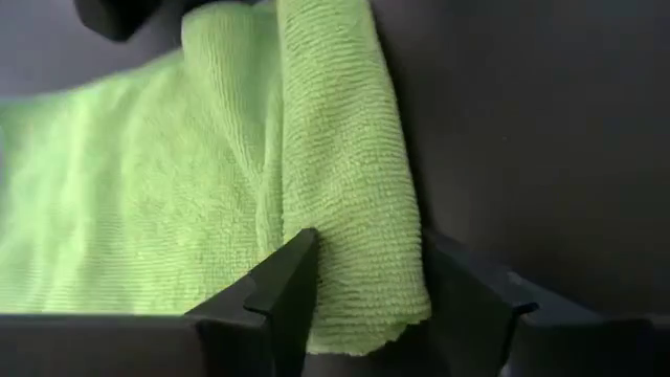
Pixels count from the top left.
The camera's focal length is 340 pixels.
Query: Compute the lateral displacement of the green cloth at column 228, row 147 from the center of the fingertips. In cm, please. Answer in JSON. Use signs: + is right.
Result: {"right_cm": -5.8}
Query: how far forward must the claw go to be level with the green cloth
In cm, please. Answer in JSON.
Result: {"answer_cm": 4.9}
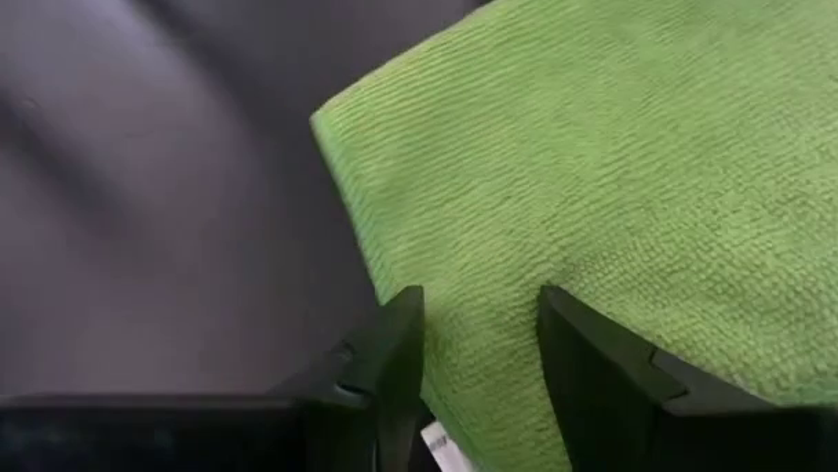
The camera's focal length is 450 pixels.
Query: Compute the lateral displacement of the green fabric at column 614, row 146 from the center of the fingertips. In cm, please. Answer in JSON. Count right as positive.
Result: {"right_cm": 3.5}
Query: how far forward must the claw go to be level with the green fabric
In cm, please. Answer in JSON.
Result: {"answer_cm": 2.3}
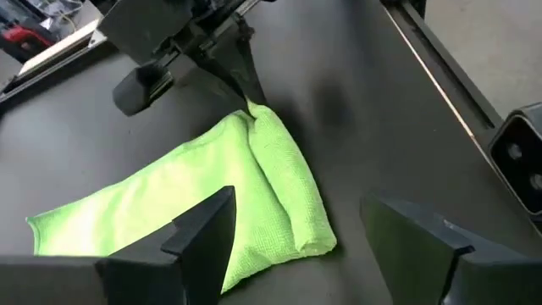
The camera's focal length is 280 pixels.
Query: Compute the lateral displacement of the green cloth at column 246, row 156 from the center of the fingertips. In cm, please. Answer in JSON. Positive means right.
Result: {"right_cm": -3.5}
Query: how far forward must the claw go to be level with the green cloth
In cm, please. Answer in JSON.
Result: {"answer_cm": 13.3}
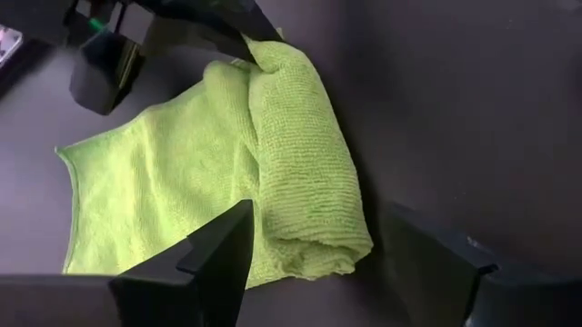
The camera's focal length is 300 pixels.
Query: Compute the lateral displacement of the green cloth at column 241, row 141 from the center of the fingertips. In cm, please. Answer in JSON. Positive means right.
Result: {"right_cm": -4.1}
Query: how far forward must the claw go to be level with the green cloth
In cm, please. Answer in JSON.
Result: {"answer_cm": 6.9}
